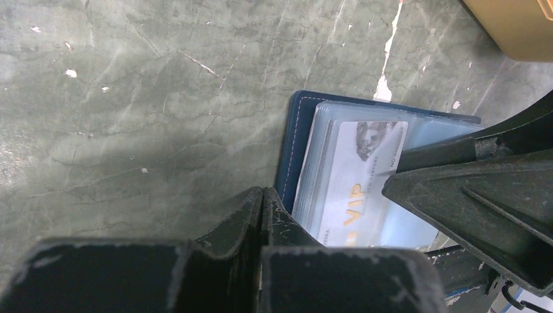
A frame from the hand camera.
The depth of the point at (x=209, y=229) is 15 cm.
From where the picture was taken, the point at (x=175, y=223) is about 14 cm away.
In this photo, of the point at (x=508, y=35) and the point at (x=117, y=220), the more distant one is the point at (x=508, y=35).
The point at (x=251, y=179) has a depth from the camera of 15 cm.
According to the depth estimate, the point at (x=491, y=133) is 16 cm from the camera.
